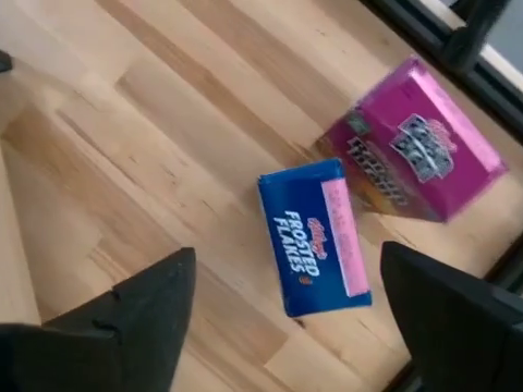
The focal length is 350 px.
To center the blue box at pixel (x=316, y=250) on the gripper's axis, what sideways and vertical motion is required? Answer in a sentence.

To line the gripper up with the blue box at pixel (x=316, y=250) in its own frame, it should move 1.6 cm to the right and 2.4 cm down.

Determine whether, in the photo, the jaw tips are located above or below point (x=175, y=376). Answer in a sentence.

In the photo, the jaw tips are above point (x=175, y=376).

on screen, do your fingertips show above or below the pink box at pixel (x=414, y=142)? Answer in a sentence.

The fingertips appear below the pink box at pixel (x=414, y=142) in the image.

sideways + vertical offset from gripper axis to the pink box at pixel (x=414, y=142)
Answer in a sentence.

Go 6.1 cm to the right and 2.2 cm up.

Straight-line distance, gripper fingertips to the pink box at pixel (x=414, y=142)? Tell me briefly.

Something like 9.1 cm.

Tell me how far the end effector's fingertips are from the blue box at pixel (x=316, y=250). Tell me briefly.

roughly 5.4 cm

